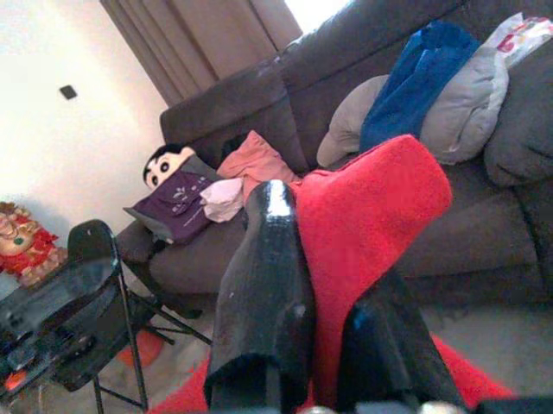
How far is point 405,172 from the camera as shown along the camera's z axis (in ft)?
0.197

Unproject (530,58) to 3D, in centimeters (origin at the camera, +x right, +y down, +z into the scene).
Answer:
(59.6, -33.4, 80.7)

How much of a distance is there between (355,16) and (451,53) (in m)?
0.494

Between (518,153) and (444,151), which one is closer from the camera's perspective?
(518,153)

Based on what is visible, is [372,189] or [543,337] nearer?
[372,189]

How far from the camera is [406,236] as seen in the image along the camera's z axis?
0.060 m

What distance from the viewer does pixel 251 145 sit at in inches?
52.87

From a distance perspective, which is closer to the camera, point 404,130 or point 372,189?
point 372,189

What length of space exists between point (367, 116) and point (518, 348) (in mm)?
690

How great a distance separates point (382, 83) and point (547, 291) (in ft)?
2.247

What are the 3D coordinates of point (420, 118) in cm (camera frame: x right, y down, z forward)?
(34.4, -19.6, 81.9)

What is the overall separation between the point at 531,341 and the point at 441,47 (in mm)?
732

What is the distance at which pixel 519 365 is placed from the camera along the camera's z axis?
80.9 cm

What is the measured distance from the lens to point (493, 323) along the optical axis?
92.0 centimetres

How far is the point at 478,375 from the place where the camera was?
0.213 ft

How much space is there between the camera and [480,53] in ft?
2.556

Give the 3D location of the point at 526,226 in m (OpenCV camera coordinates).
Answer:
(0.523, 0.052, 0.716)

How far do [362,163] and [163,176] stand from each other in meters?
1.575

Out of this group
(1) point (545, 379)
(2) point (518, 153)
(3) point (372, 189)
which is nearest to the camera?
(3) point (372, 189)

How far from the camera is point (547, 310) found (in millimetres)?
873

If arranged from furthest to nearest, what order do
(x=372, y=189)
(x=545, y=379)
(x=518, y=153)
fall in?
(x=545, y=379) > (x=518, y=153) > (x=372, y=189)

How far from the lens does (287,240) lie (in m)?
0.062

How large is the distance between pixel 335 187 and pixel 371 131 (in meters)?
0.878
